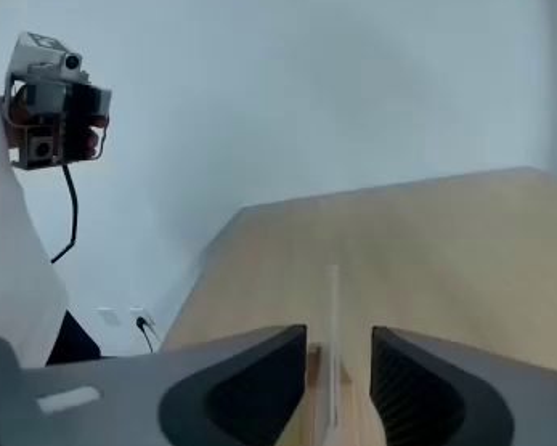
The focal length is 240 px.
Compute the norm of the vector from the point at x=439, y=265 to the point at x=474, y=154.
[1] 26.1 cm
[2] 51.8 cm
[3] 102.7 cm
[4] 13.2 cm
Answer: 2
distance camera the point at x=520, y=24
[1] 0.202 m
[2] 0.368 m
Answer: 2
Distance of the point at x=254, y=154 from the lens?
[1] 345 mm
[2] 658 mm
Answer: 2
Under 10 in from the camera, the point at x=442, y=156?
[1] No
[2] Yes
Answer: 1
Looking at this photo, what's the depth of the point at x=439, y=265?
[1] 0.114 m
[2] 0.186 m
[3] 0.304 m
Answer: 3
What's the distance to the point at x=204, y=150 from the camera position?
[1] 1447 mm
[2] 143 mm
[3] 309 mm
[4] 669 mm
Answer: 4
